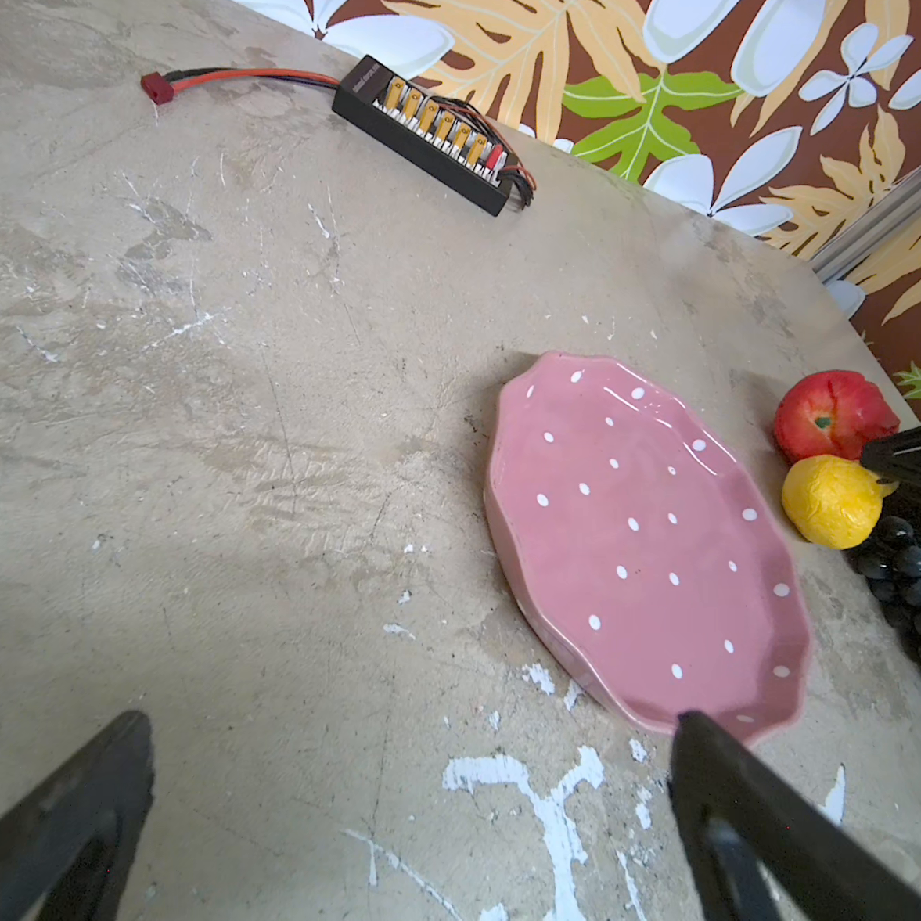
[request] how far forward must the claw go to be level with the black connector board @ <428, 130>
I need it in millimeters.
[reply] 383mm
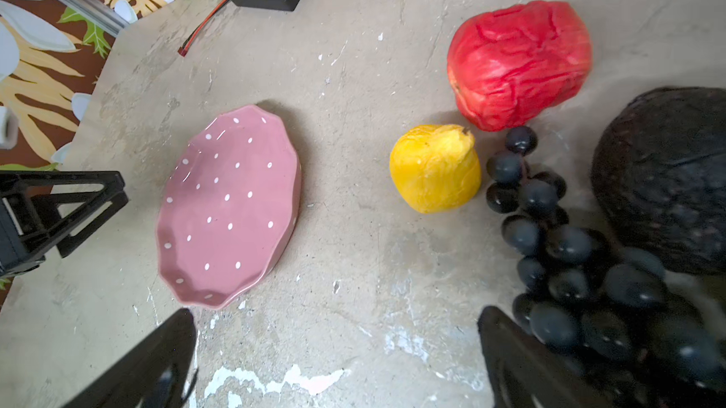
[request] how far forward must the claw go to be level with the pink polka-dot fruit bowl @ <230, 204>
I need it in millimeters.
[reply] 189mm
